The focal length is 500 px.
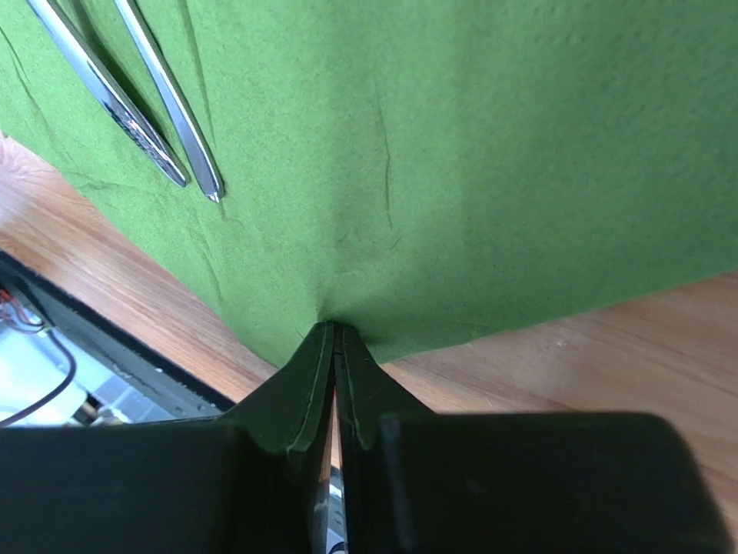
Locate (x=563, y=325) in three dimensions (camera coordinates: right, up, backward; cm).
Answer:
(3.7, -0.9, -9.8)

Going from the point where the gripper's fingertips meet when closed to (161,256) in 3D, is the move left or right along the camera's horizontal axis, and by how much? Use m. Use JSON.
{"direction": "left", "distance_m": 0.071}

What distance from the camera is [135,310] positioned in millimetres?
291

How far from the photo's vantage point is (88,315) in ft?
1.359

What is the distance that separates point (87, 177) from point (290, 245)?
100 millimetres

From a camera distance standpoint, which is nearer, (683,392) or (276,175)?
(683,392)

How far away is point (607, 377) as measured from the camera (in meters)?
0.102

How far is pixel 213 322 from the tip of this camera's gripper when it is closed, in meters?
0.094

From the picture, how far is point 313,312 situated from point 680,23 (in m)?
0.113

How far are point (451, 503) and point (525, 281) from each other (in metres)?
0.069

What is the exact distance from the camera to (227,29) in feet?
0.298

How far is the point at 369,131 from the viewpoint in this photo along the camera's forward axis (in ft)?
0.294

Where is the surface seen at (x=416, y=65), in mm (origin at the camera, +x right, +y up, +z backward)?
(7, 32, -75)

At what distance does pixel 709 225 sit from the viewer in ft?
0.222

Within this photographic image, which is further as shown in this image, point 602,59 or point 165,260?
point 165,260

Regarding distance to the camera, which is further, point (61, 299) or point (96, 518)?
point (61, 299)

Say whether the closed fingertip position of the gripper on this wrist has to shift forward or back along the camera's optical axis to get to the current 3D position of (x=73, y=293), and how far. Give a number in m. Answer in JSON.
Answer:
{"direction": "forward", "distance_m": 0.222}

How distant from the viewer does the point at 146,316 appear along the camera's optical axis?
283 mm

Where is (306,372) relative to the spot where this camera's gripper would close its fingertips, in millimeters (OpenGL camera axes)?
(-3, -3, 48)

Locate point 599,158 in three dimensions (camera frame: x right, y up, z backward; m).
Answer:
(0.031, 0.016, -0.070)

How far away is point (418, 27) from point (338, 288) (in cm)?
7.3

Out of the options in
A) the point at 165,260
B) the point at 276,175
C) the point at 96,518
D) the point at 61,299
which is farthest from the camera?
the point at 61,299

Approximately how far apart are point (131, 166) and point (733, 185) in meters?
0.153

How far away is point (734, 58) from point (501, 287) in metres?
0.052

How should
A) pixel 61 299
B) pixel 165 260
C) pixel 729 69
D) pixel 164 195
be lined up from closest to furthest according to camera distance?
pixel 729 69
pixel 164 195
pixel 165 260
pixel 61 299

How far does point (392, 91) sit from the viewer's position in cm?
8.1

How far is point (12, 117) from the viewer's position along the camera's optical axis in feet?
0.568
